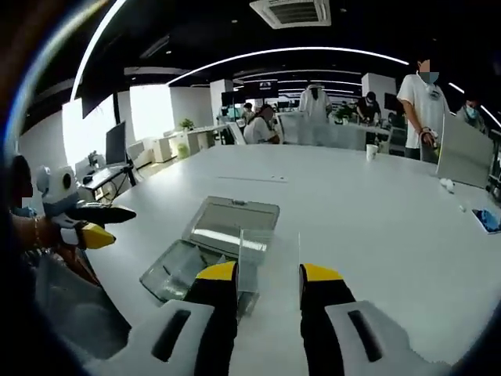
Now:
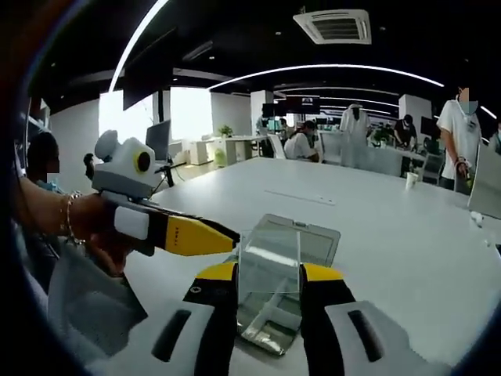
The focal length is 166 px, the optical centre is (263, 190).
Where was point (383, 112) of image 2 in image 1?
[347, 91]
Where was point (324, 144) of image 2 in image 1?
[283, 126]
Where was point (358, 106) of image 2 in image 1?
[318, 87]
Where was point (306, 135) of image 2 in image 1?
[264, 119]
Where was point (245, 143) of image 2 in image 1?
[207, 134]
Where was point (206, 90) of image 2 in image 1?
[165, 85]
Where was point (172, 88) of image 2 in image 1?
[131, 87]
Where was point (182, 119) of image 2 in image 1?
[144, 118]
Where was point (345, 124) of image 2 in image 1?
[304, 104]
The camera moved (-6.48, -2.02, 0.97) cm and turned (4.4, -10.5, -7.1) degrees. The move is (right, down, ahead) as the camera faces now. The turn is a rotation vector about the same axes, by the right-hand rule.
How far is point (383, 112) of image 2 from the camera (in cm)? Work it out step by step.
Match in image 1: (347, 91)
Lens distortion: too large to triangulate
Estimated depth ≈ 429.9 cm
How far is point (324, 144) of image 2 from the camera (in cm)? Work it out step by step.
Match in image 1: (283, 126)
Lens distortion: too large to triangulate
Estimated depth ≈ 190.8 cm
